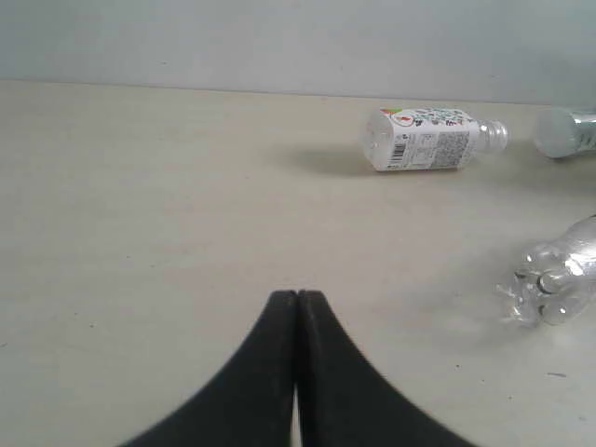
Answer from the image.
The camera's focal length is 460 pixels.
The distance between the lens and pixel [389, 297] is 36.2 centimetres.
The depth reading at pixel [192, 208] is 42.5 centimetres.
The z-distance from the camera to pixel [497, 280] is 39.3 centimetres.
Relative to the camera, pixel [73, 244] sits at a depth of 37.0 centimetres.
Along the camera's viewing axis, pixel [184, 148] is 51.1 centimetres out.
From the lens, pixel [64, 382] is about 27.6 centimetres away.
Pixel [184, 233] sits 39.6 centimetres from the camera.
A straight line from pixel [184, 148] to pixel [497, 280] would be 34.2 centimetres long.
